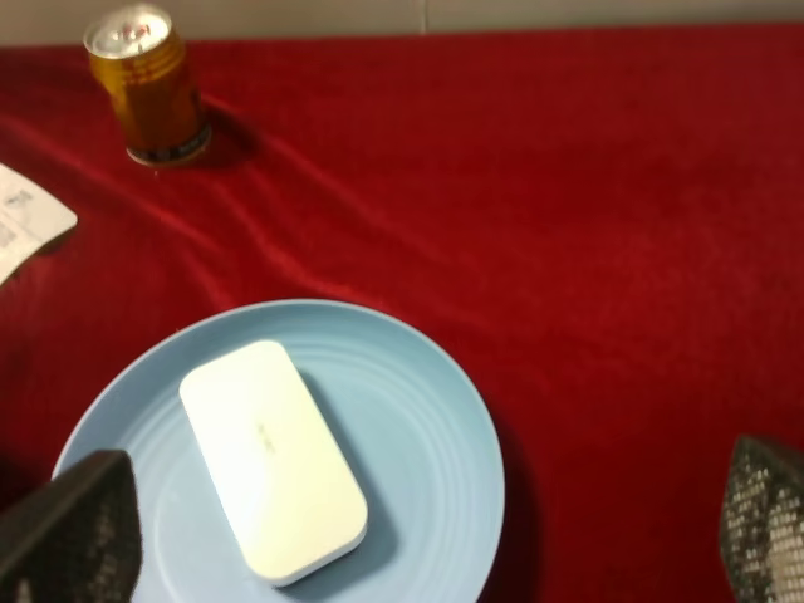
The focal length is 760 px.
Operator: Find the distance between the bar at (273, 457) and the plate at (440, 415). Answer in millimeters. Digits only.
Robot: 90
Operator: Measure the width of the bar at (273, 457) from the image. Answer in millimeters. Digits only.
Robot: 61
